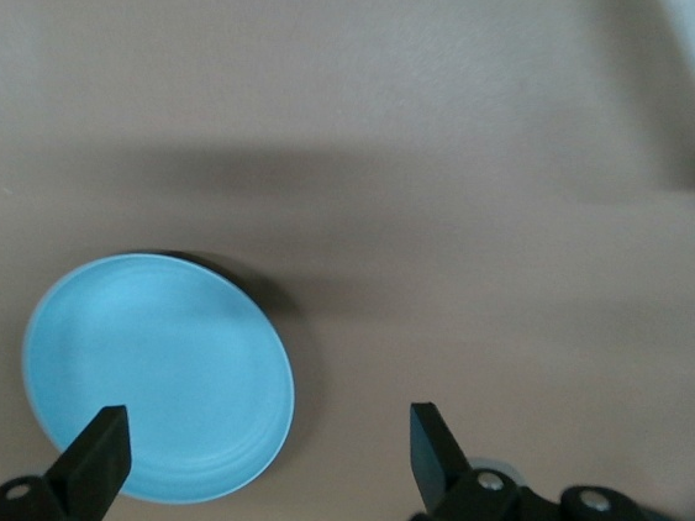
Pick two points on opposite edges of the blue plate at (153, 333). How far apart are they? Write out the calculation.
Real size ≈ 20.3 cm
Opposite edges: (45, 297), (276, 454)
Size in the image = √((276 - 45)² + (454 - 297)²) = 279 px
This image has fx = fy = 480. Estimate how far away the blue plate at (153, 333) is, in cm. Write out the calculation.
Depth = focal length · real size / size in the image = 480 · 20.3 / 279 = 34.9 cm
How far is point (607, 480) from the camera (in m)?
0.34
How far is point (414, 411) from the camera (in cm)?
14.2
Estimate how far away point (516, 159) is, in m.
0.29
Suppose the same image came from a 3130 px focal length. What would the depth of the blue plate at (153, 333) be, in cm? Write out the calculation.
Depth = focal length · real size / size in the image = 3130 · 20.3 / 279 = 227.7 cm
